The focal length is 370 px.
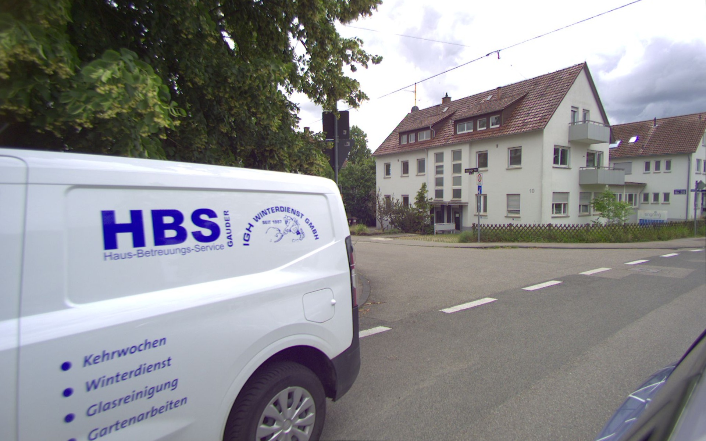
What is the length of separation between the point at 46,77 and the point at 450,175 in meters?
27.9

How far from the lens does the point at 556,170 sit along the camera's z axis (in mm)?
23180

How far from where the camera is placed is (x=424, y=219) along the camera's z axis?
27.3 metres

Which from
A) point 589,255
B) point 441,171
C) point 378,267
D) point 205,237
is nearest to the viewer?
point 205,237

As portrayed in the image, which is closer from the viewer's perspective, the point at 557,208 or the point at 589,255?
the point at 589,255

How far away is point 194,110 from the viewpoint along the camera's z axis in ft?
13.5

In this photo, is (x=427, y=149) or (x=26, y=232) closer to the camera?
(x=26, y=232)

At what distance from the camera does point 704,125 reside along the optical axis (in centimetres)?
3566

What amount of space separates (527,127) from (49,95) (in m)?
24.7

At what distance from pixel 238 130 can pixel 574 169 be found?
83.6ft

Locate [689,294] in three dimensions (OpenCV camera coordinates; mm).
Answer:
(6413, 1418, 6865)

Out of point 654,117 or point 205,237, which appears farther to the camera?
point 654,117

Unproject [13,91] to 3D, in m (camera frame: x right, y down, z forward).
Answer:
(-2.13, -0.76, 2.32)

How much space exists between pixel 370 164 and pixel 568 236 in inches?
1046

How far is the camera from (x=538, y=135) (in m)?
22.7

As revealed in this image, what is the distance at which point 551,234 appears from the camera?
17485 mm

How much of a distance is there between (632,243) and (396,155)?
20599 mm

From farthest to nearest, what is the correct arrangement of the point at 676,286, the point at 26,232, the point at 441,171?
the point at 441,171 > the point at 676,286 > the point at 26,232

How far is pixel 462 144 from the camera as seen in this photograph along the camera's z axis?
2726cm

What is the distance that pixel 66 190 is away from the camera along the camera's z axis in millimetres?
1547

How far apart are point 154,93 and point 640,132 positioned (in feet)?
167

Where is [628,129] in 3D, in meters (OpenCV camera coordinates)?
(31.82, -9.44, 41.41)

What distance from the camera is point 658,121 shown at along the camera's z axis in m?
39.7
